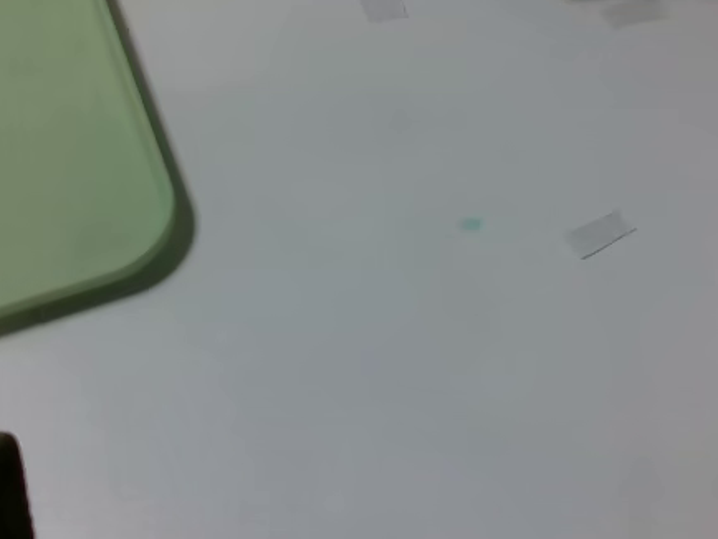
Of the point at column 320, row 369 and the point at column 700, row 133, which has the smaller depth?
Answer:
Of the point at column 320, row 369 and the point at column 700, row 133, the one in front from the camera's view is the point at column 320, row 369.
Compute the depth of the point at column 584, row 301 in camera coordinates. Answer in inches.
Answer:
Along the camera's viewing axis, the point at column 584, row 301 is 15.5 inches out.
From the camera's viewpoint, is the point at column 609, row 310 closer in than the point at column 434, row 30? Reply YES or NO.
Answer:
YES
Measure the straight-line distance from the point at column 320, row 369 to the point at column 434, row 30. Answer in inches.
Answer:
Going straight from the point at column 320, row 369 to the point at column 434, row 30 covers 7.1 inches.
